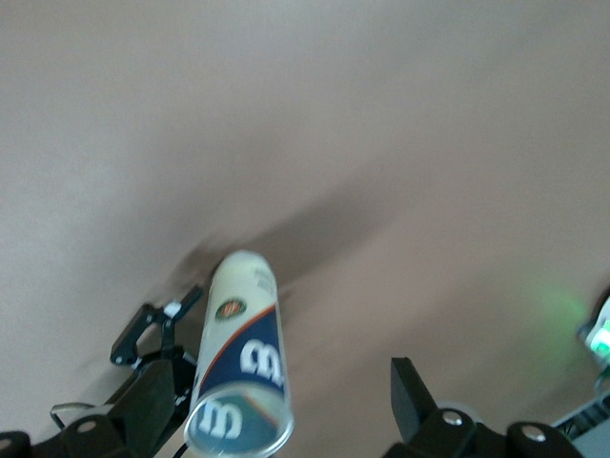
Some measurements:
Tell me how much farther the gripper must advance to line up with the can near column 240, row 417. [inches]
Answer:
4.9 in
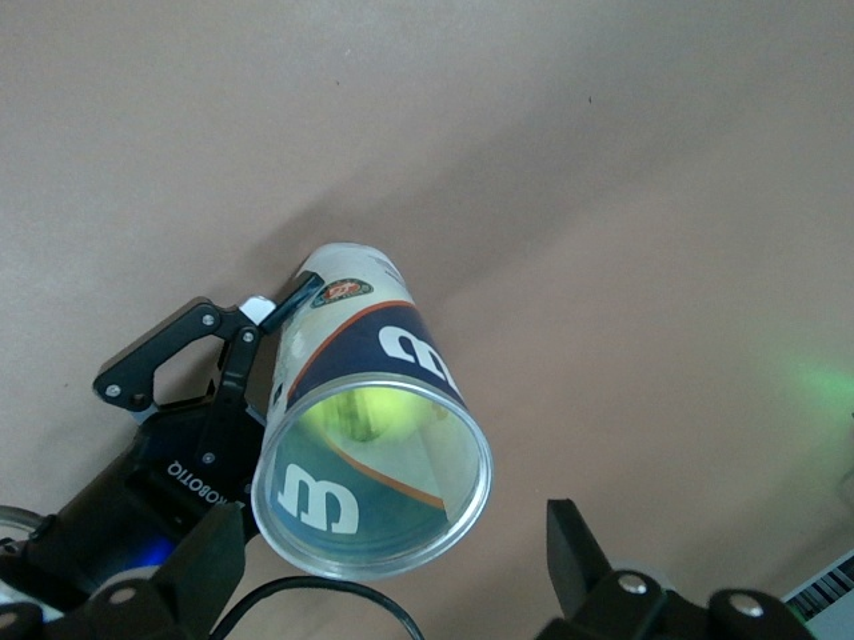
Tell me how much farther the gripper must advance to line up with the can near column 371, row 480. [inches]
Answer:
1.5 in
